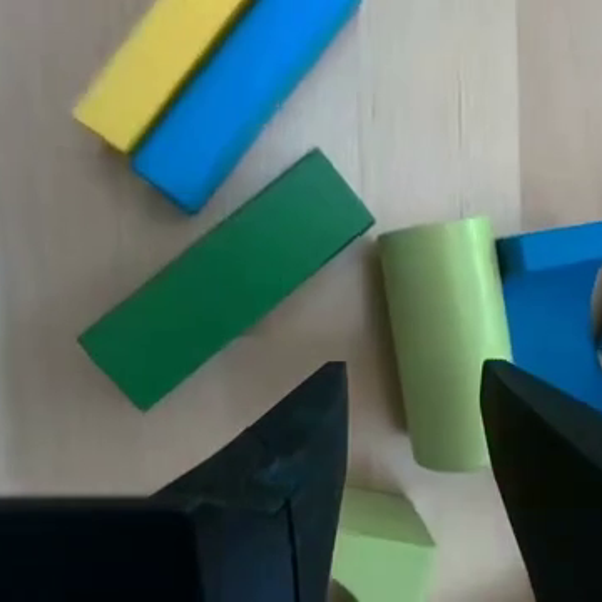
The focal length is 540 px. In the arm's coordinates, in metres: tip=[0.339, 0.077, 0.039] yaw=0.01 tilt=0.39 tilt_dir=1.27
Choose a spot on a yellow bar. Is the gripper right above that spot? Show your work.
Yellow bar: at (183, 25)
Going straight down, the gripper lands at: (376, 367)
Gap right in the picture: about -0.047 m
Gap up in the picture: about 0.078 m
Picture right, in the arm's axes = (cos(yaw), sin(yaw)) = (cos(0.01), sin(0.01)) = (1.000, 0.010)
Picture up, in the arm's axes = (-sin(yaw), cos(yaw)) = (-0.010, 1.000)
Move = gap right * picture right + gap up * picture up = -0.047 * (1.000, 0.010) + 0.078 * (-0.010, 1.000) = (-0.048, 0.078) m
Target = tip + move = (0.339, 0.077) + (-0.048, 0.078) = (0.291, 0.155) m
Distance to move = sqrt((-0.048)^2 + 0.078^2) = 0.092 m
Lined up (within 0.02 m)? 0.092 >= 0.02, so no
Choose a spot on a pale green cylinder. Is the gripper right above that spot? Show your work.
Pale green cylinder: at (438, 256)
Going straight down, the gripper lands at: (376, 367)
Gap right in the picture: about 0.010 m
Gap up in the picture: about 0.029 m
Picture right, in the arm's axes = (cos(yaw), sin(yaw)) = (cos(0.01), sin(0.01)) = (1.000, 0.010)
Picture up, in the arm's axes = (-sin(yaw), cos(yaw)) = (-0.010, 1.000)
Move = gap right * picture right + gap up * picture up = 0.010 * (1.000, 0.010) + 0.029 * (-0.010, 1.000) = (0.010, 0.029) m
Target = tip + move = (0.339, 0.077) + (0.010, 0.029) = (0.349, 0.106) m
Distance to move = sqrt(0.010^2 + 0.029^2) = 0.031 m
Lined up (within 0.02 m)? 0.031 >= 0.02, so no
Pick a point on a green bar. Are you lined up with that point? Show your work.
Green bar: at (219, 286)
Going straight down, the gripper lands at: (376, 367)
Gap right in the picture: about -0.041 m
Gap up in the picture: about 0.021 m
Picture right, in the arm's axes = (cos(yaw), sin(yaw)) = (cos(0.01), sin(0.01)) = (1.000, 0.010)
Picture up, in the arm's axes = (-sin(yaw), cos(yaw)) = (-0.010, 1.000)
Move = gap right * picture right + gap up * picture up = -0.041 * (1.000, 0.010) + 0.021 * (-0.010, 1.000) = (-0.041, 0.021) m
Target = tip + move = (0.339, 0.077) + (-0.041, 0.021) = (0.298, 0.098) m
Distance to move = sqrt((-0.041)^2 + 0.021^2) = 0.046 m
Lined up (within 0.02 m)? 0.046 >= 0.02, so no
